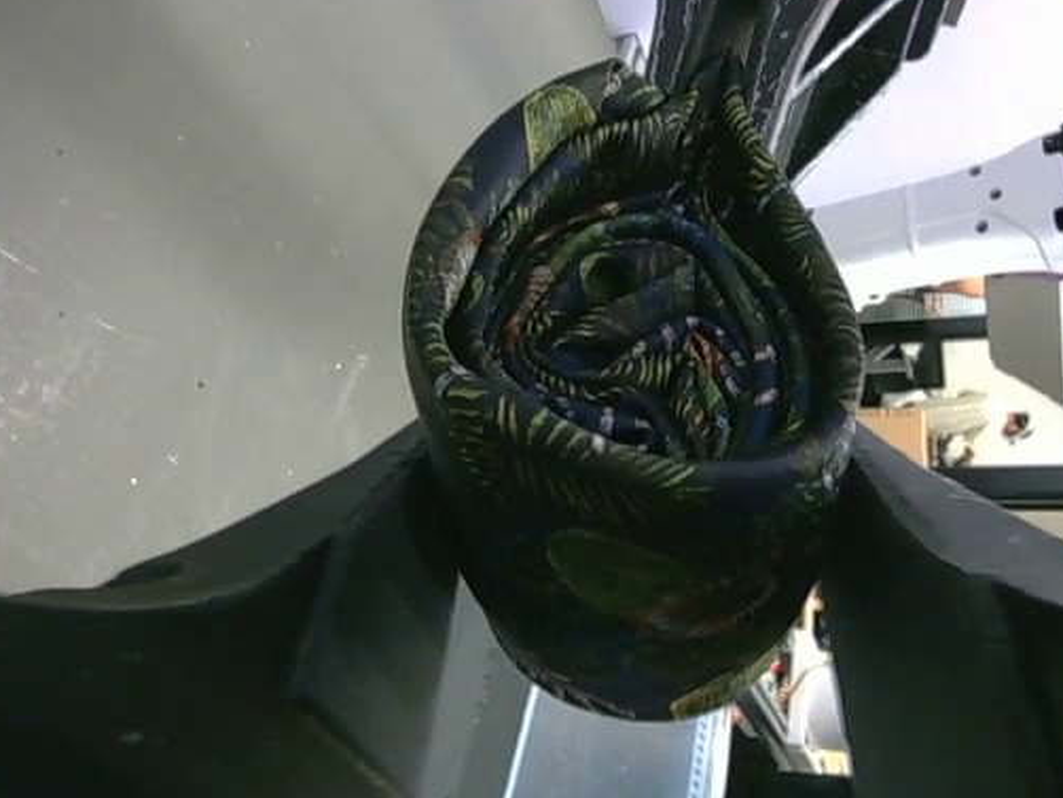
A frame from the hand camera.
**Teleop here, how wide is the dark paisley fabric near (x=634, y=346) so I can set the jaws in meters? No need to be exact. Digits only.**
0.05

**Actual length of the dark paisley fabric near (x=634, y=346), please. (Unit: meters) No need to be exact. Digits only.**
0.09

